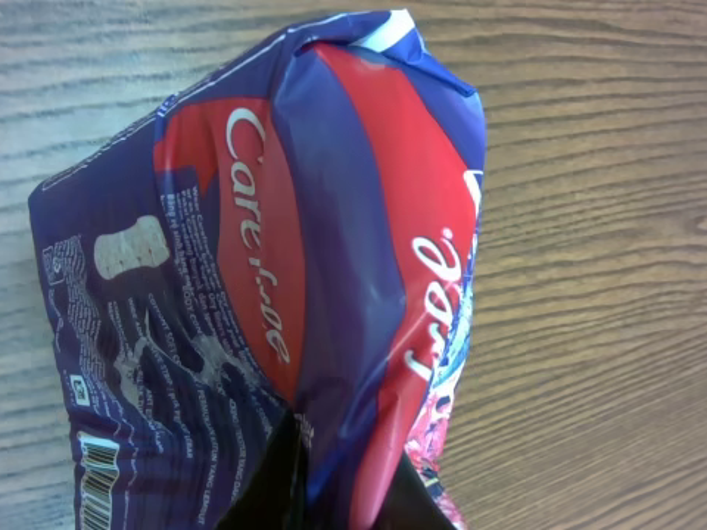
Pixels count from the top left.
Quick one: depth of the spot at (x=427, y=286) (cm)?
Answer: 7 centimetres
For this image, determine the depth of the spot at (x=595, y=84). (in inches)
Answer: 11 inches
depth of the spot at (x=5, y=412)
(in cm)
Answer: 16 centimetres
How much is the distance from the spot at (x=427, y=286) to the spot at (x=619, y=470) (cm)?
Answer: 31 centimetres
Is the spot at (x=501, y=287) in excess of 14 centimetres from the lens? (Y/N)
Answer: Y
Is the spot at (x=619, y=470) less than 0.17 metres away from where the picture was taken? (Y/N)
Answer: N
